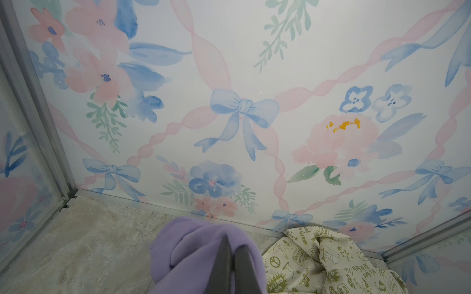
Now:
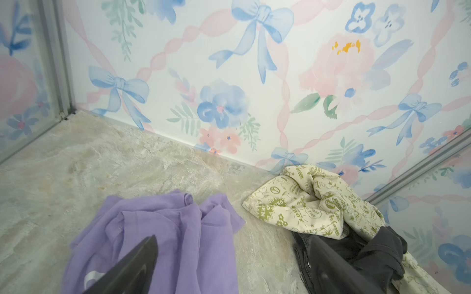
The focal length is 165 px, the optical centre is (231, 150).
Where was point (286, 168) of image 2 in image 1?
[288, 231]
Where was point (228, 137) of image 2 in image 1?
[223, 204]
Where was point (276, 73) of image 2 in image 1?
[266, 151]
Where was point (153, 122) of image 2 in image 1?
[148, 196]
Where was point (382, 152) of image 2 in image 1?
[401, 211]
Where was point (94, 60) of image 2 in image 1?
[86, 154]
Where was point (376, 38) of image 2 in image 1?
[379, 114]
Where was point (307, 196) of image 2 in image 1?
[312, 267]
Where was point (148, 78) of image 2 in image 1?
[137, 163]
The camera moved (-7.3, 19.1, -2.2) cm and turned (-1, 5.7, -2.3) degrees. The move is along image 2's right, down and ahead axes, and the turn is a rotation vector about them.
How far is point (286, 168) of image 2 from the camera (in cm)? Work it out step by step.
In image 1: (288, 231)
Lens distortion: small, but non-square pixels can throw off triangulation
Depth by eye ~ 59.6 cm
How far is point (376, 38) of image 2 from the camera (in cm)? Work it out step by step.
In image 1: (379, 114)
Lens distortion: small, but non-square pixels can throw off triangulation
Depth by eye ~ 40.2 cm
